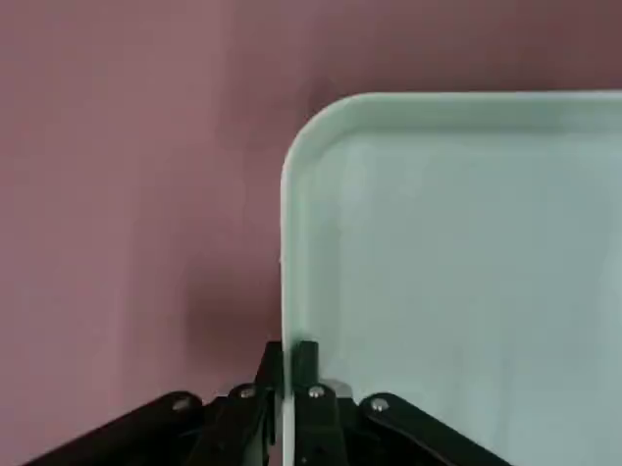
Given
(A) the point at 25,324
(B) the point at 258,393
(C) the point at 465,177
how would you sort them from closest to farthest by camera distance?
(B) the point at 258,393 < (C) the point at 465,177 < (A) the point at 25,324

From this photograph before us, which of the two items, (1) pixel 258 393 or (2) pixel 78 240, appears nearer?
(1) pixel 258 393

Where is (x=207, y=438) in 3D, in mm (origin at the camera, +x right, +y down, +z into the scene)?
(-22, 45, 82)

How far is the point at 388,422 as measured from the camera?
9.5cm

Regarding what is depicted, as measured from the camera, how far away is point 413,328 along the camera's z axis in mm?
158

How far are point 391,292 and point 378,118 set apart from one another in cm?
7.0

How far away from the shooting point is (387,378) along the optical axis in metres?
0.16

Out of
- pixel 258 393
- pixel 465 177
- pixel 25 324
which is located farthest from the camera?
pixel 25 324

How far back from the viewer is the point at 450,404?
0.16 metres

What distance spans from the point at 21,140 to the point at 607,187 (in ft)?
0.80

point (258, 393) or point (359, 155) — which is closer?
point (258, 393)

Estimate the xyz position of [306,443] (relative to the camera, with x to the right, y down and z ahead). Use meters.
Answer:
(-0.001, 0.045, 0.079)

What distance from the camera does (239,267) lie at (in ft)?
0.54

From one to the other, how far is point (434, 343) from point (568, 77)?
11.8 centimetres

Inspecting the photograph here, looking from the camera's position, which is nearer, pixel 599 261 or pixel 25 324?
pixel 599 261

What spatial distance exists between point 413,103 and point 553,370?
0.407 ft

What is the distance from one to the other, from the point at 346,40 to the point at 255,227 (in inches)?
3.29

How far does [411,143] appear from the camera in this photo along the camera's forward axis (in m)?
0.15

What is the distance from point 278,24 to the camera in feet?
0.50

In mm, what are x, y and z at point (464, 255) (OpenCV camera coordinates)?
(63, 9, 155)

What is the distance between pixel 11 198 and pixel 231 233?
3.92 inches

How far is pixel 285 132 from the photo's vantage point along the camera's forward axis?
0.16m

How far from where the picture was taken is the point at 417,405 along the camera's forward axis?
16.1cm
